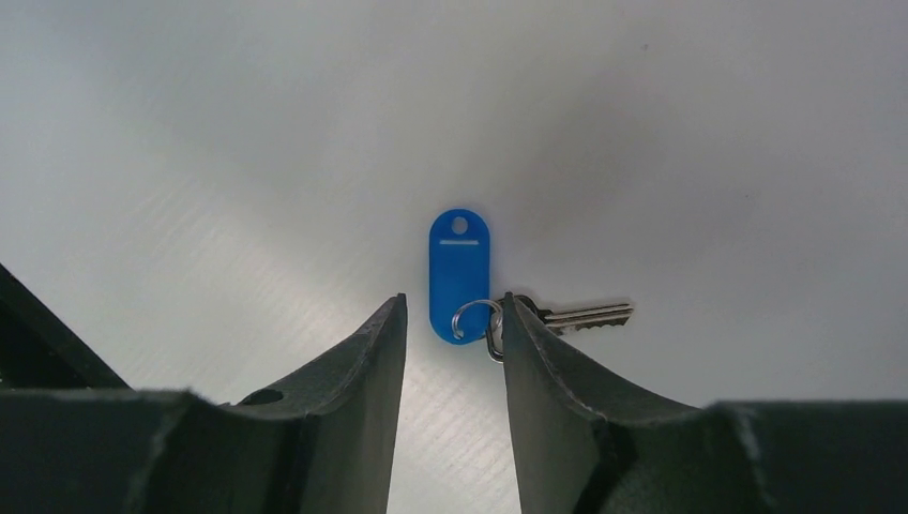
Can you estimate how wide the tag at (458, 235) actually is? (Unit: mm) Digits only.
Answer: 22
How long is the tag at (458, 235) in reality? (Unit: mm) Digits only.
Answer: 50
